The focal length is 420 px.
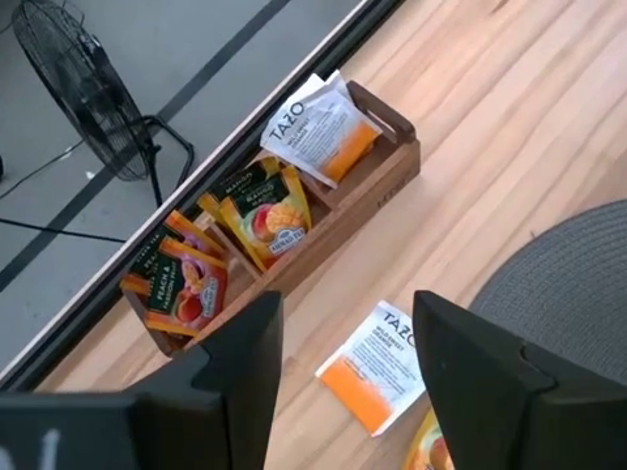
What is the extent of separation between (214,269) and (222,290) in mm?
18

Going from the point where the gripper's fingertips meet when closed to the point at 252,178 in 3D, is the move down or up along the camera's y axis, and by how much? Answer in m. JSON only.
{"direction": "up", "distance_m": 0.062}

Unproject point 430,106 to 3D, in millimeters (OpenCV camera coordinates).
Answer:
(105, -116, 381)

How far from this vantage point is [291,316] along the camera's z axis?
1.123ft

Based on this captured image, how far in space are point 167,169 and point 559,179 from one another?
4.457ft

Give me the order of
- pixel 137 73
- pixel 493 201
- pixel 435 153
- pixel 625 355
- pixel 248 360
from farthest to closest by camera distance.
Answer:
pixel 137 73, pixel 435 153, pixel 493 201, pixel 625 355, pixel 248 360

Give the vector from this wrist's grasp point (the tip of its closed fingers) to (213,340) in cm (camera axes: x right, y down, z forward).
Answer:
(-2.8, -0.1, -3.3)

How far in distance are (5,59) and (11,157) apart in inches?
22.45

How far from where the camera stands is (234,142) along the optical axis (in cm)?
38.9

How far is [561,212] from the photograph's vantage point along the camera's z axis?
0.322 m

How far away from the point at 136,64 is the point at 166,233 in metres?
1.677

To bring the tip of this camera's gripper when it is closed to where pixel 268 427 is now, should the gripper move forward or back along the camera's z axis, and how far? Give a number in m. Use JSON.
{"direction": "back", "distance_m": 0.022}

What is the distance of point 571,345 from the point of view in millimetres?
288

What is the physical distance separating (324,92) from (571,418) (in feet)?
0.961

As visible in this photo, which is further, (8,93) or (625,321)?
(8,93)

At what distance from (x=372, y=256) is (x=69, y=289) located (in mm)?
1357

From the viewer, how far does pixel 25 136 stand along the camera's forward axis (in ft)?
5.555

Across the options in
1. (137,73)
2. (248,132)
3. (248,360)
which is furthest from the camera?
(137,73)

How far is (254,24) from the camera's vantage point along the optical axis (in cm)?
163.7

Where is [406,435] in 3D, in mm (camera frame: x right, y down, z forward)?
(65, 140, 293)

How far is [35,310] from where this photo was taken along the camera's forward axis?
138.9cm

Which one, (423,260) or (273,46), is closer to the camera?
(423,260)

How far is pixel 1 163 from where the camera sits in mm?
1622

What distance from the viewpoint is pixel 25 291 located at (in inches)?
56.12

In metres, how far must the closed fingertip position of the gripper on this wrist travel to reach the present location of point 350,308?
0.229

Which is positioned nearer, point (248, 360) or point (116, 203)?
point (248, 360)

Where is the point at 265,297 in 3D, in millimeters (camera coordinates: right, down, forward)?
(-11, 15, 100)
